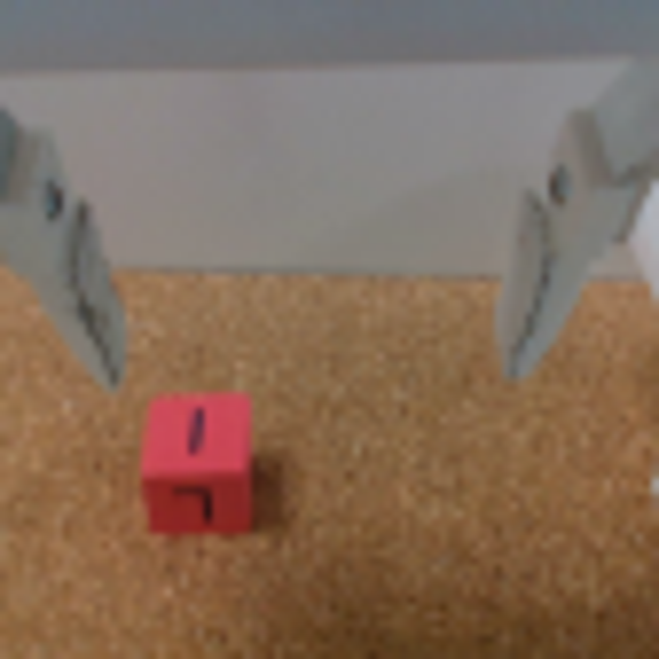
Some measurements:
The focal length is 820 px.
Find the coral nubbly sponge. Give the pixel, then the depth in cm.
There isn't a coral nubbly sponge in this view.
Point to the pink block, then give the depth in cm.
(200,466), 27 centimeters
